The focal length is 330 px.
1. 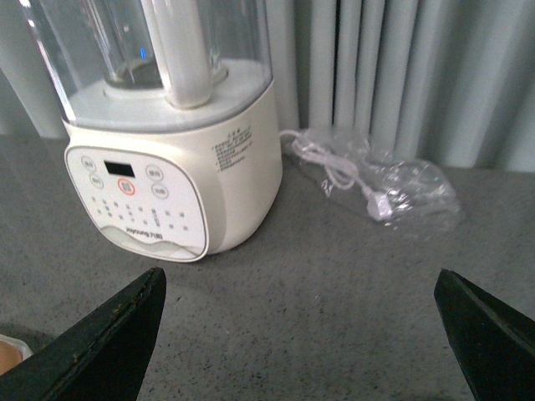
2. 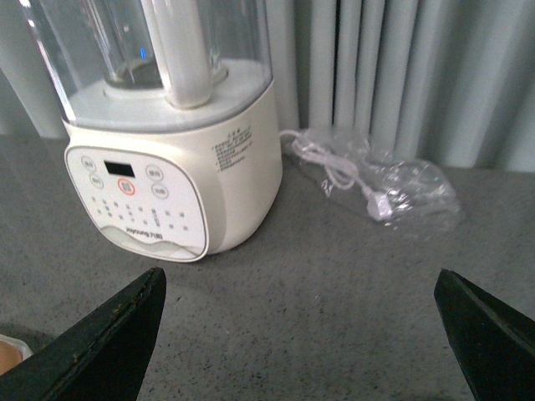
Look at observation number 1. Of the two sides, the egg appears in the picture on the left.
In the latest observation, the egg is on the left.
